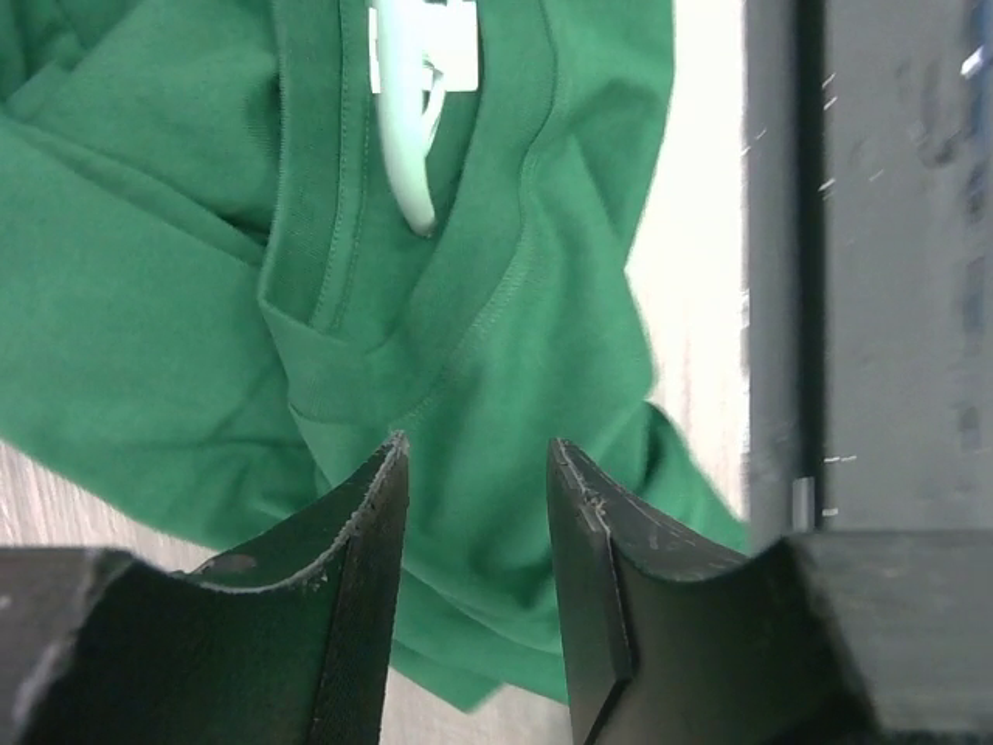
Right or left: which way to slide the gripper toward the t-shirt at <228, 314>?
Left
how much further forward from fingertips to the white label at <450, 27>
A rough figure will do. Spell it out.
Eleven centimetres
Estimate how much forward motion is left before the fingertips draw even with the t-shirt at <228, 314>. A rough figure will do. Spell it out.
Five centimetres
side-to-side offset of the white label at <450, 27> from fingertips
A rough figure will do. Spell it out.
One centimetre left
